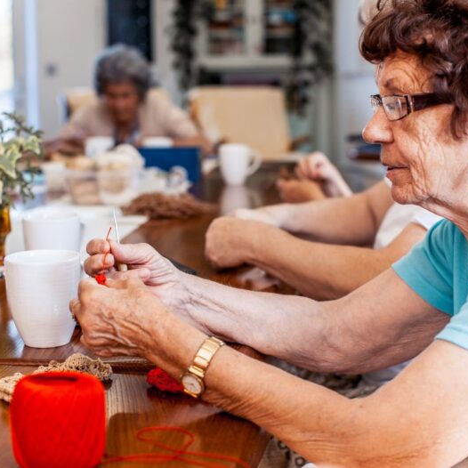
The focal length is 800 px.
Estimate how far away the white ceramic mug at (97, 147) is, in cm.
295.1
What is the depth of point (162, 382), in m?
0.934
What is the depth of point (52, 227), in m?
1.412
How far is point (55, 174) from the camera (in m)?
2.697
